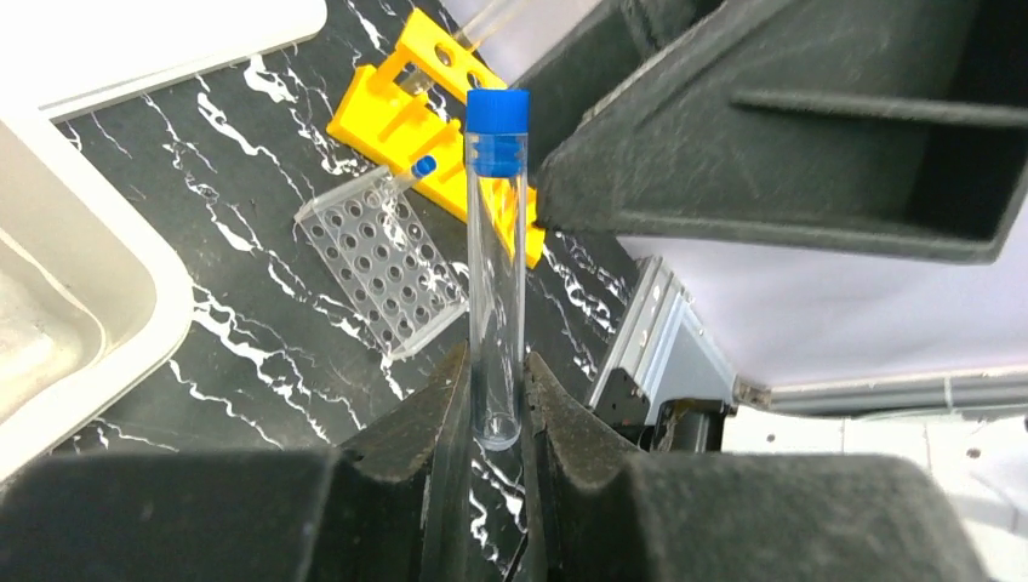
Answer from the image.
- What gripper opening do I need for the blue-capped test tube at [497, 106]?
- 12 mm
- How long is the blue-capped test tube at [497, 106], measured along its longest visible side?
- 80 mm
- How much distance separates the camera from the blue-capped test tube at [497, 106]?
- 101 mm
